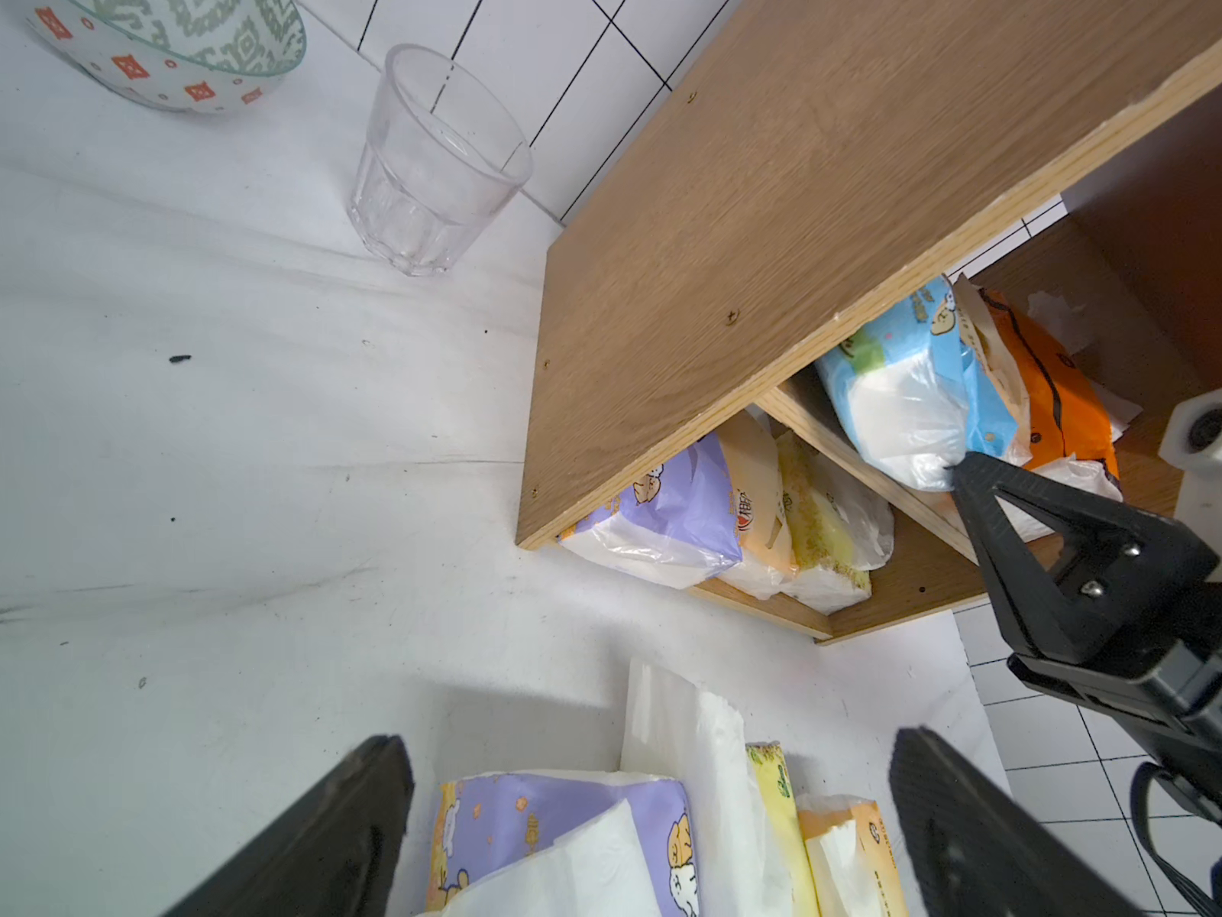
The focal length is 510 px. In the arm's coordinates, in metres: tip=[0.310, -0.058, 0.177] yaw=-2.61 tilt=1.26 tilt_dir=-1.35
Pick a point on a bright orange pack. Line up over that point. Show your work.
Bright orange pack: at (1052, 387)
Going straight down, the gripper lands at: (327, 822)
Gap right in the picture ≈ 0.272 m
Gap up in the picture ≈ 0.211 m
Picture right, in the arm's axes = (cos(yaw), sin(yaw)) = (cos(-2.61), sin(-2.61)) = (-0.862, -0.507)
Picture up, in the arm's axes = (-sin(yaw), cos(yaw)) = (0.507, -0.862)
Move = gap right × picture right + gap up × picture up = 0.272 × (-0.862, -0.507) + 0.211 × (0.507, -0.862) = (-0.127, -0.320) m
New position = tip + move = (0.310, -0.058) + (-0.127, -0.320) = (0.183, -0.378) m
Distance to move = √((-0.127)² + (-0.320)²) = 0.344 m
Lined up already (within 0.02 m)? 0.344 ≥ 0.02, so no
